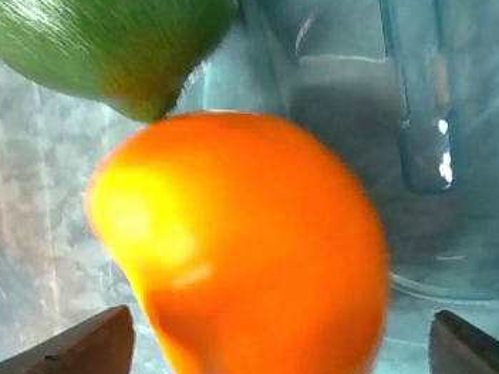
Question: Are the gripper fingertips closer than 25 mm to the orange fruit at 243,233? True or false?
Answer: false

